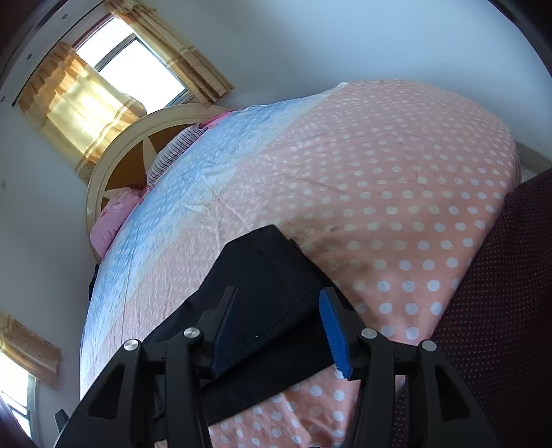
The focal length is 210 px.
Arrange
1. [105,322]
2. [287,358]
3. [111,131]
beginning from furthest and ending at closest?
[111,131], [105,322], [287,358]

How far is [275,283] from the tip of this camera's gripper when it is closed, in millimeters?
59

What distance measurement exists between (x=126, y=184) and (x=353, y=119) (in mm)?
1956

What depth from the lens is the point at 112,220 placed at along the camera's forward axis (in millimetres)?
1232

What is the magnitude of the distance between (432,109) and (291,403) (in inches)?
16.50

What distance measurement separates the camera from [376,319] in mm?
145

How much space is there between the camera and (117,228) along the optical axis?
1.253 m

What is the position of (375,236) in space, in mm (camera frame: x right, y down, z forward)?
(88, 0, 177)

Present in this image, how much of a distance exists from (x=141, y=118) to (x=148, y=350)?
1.997m

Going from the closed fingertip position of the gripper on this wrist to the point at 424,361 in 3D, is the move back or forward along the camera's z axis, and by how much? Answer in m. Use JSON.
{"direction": "back", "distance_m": 0.074}

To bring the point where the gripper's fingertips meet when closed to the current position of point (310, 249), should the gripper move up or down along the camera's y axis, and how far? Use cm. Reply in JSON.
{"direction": "up", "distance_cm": 2.4}

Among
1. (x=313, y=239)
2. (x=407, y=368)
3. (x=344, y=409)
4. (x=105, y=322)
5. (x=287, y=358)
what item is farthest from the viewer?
(x=105, y=322)

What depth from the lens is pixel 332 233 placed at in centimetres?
20.3

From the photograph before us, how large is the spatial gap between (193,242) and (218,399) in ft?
0.974

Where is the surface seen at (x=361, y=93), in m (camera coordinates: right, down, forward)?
(0.177, -0.307, 0.352)

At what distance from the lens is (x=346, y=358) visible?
68 mm

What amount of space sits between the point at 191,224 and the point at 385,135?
424mm

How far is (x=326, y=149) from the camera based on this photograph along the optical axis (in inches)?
11.27

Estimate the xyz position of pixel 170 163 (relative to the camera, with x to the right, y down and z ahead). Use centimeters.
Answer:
(-79.2, -54.5, 134.7)

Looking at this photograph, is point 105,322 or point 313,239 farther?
point 105,322

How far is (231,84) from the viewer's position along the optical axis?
5.069ft

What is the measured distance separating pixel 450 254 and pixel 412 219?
4.9cm

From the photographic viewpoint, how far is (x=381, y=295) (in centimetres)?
15.2

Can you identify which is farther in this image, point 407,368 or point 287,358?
point 287,358

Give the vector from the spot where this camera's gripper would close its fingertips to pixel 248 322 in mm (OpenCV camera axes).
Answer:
(-30, 44, 58)

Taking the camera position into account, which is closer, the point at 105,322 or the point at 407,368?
the point at 407,368

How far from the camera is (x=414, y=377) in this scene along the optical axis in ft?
0.178
